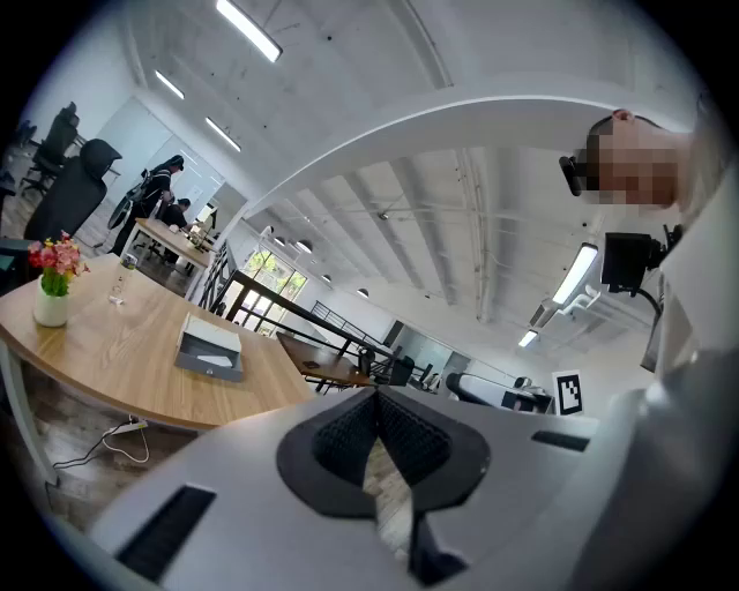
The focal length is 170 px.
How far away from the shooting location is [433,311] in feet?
19.87

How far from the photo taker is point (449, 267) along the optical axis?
4303mm

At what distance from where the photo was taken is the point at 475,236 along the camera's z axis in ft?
8.57

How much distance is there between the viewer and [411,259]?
17.057 feet

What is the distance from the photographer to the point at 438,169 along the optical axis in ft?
7.19

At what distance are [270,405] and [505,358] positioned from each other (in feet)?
20.50

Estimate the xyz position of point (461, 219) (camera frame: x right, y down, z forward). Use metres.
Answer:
(1.586, -1.413, 2.771)

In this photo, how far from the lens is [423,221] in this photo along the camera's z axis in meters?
3.32

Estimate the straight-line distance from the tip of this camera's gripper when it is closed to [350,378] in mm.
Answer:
1539

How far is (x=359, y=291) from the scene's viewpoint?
6.68 metres

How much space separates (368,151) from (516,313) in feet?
16.24

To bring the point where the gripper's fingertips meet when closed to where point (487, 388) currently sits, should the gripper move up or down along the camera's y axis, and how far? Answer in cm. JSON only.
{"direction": "down", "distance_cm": 5.3}

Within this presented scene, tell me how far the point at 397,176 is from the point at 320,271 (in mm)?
5328

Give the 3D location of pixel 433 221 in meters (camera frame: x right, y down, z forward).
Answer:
(1.180, -1.505, 3.110)

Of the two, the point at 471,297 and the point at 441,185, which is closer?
the point at 441,185

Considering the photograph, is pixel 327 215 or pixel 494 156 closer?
pixel 494 156

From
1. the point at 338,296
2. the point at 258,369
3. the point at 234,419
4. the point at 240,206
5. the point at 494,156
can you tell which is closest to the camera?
the point at 234,419

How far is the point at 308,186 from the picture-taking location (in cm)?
174.7

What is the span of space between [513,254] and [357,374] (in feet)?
10.44

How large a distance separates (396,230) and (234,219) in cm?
468.8

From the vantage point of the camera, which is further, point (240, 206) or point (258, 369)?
point (240, 206)

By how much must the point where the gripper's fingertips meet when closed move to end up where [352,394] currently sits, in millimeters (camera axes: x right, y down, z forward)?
(-20, 3, -15)

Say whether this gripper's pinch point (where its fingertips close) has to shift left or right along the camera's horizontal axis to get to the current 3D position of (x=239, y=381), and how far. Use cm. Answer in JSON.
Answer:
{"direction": "left", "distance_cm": 50.8}

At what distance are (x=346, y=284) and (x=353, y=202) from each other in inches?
145.65

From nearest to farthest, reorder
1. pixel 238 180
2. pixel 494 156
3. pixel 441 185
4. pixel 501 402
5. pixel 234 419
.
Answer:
1. pixel 501 402
2. pixel 234 419
3. pixel 494 156
4. pixel 441 185
5. pixel 238 180

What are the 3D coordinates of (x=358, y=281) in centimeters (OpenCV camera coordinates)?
(-57.9, -73.1, 718.3)

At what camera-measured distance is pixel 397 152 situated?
0.88m
